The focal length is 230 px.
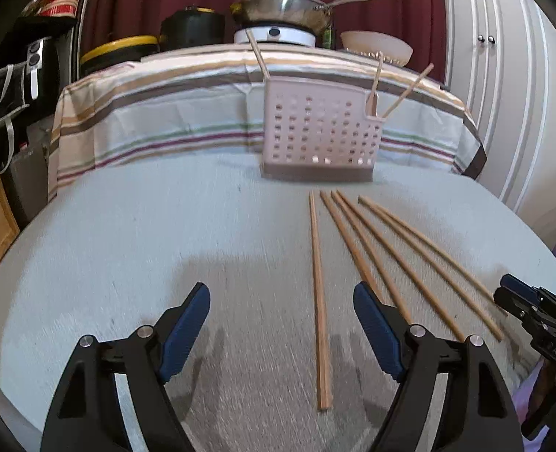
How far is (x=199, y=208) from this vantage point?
247 mm

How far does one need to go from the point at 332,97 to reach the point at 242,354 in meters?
0.30

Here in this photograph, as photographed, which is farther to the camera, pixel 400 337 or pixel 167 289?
pixel 167 289

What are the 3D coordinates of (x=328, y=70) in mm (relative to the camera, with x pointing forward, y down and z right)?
(403, -342, 110)

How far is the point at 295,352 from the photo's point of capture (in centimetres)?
12.2

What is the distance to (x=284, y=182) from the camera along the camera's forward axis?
310mm

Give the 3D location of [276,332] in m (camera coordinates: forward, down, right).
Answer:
(0.133, 0.068, -0.001)

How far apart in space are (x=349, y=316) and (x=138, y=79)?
595 mm

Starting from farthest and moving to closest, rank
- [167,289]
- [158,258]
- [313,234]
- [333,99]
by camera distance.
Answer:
[333,99] → [313,234] → [158,258] → [167,289]

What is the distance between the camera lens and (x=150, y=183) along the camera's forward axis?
29.8 centimetres

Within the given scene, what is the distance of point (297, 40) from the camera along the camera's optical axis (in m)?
0.46

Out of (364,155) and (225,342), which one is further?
(364,155)

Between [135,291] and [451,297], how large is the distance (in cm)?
26.9

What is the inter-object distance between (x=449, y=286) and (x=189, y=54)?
2.155 feet

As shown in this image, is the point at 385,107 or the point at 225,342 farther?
the point at 385,107

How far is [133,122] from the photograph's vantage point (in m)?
0.42

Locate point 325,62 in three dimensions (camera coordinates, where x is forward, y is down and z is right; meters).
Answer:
(0.405, -0.372, 0.106)

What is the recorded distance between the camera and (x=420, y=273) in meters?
0.18

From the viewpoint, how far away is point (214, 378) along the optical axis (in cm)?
10.4

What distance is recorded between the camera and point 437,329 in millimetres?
128

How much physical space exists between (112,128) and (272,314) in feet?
1.87

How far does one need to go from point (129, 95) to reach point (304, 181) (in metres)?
0.47

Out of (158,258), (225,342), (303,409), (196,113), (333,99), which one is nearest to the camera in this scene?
(303,409)
